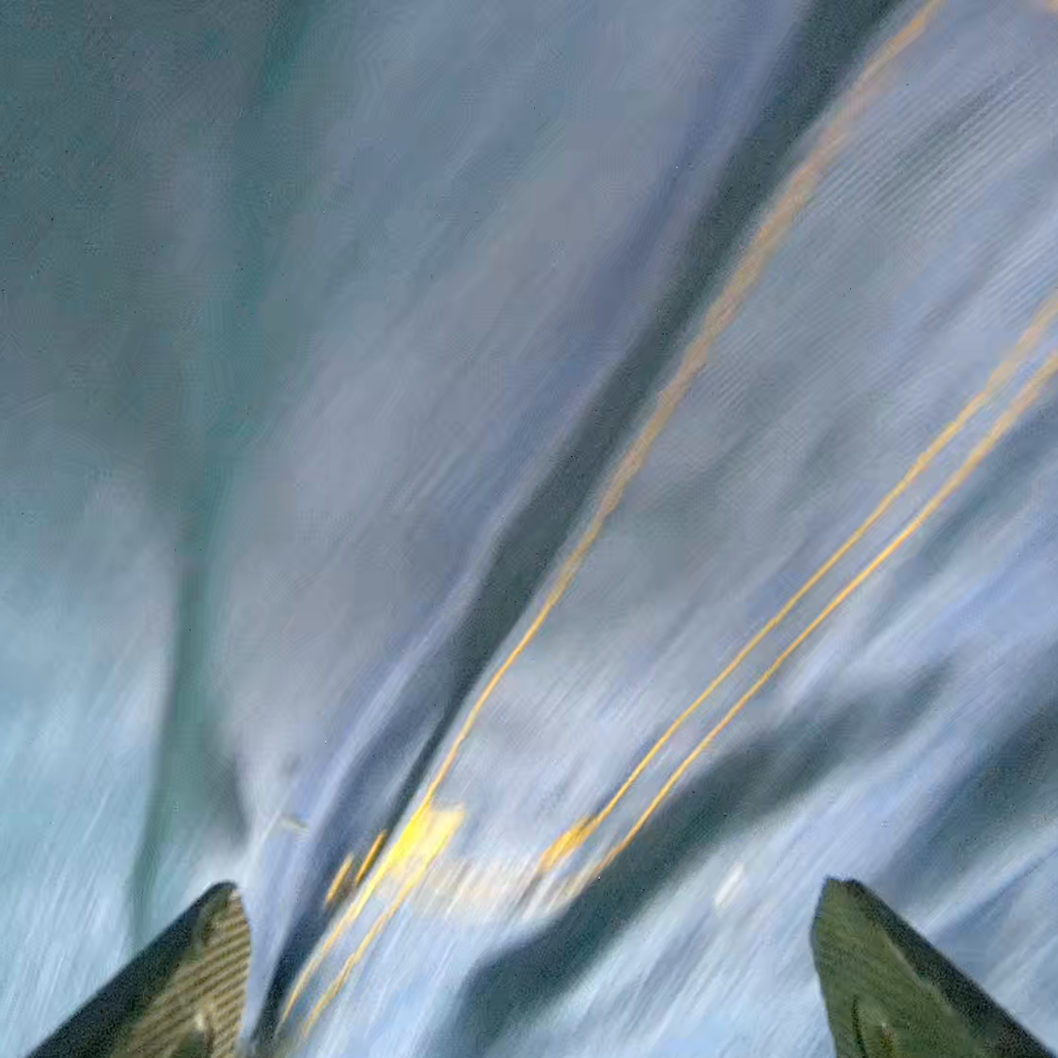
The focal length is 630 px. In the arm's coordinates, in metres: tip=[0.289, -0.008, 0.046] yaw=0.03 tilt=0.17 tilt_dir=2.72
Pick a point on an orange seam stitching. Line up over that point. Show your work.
Orange seam stitching: pixel (422, 839)
Where the gripper would land: (548, 744)
Gap right in the image ≈ -0.029 m
Gap up in the image ≈ -0.027 m
Image right, in the arm's axes = (cos(yaw), sin(yaw)) = (cos(0.03), sin(0.03)) = (1.000, 0.030)
Image up, in the arm's axes = (-sin(yaw), cos(yaw)) = (-0.030, 1.000)
Move = gap right × image right + gap up × image up = -0.029 × (1.000, 0.030) + (-0.027) × (-0.030, 1.000) = (-0.028, -0.028) m
Goal = tip + move = (0.289, -0.008) + (-0.028, -0.028) = (0.261, -0.036) m
Distance to move = √((-0.028)² + (-0.028)²) = 0.040 m
Already lined up (within 0.02 m)? 0.040 ≥ 0.02, so no
